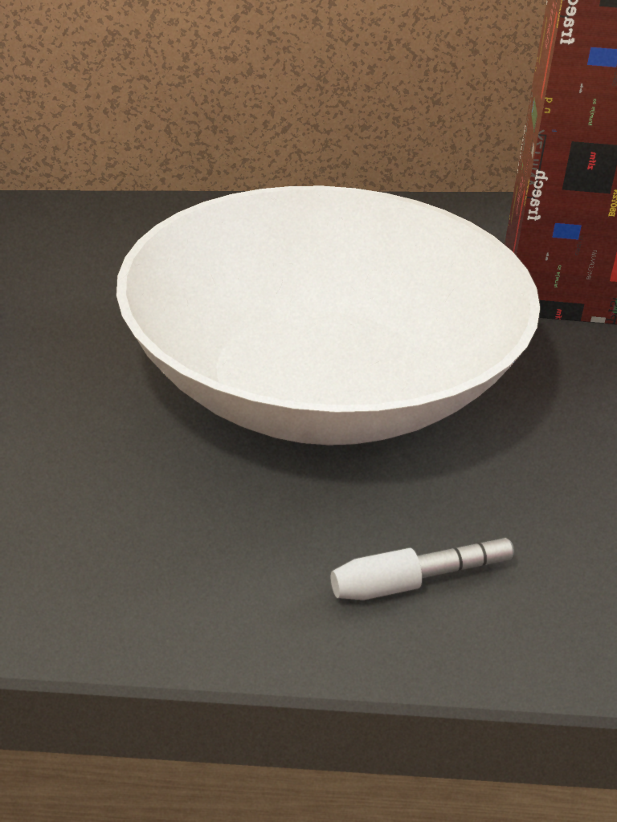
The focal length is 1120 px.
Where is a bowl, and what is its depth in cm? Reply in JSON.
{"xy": [327, 311], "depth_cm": 41.8}
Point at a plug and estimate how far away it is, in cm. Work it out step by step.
Location: (410, 568)
Edges: (331, 585), (512, 547)
Apparent span = sqrt((512 - 331)**2 + (585 - 547)**2) = 185 px
Actual span ~ 5.4 cm
Depth = focal length * actual span / apparent span = 1120 * 5.4 / 185 = 32.7 cm
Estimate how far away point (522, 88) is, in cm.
48.1
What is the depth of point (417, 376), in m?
0.39
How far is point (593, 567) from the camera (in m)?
0.33
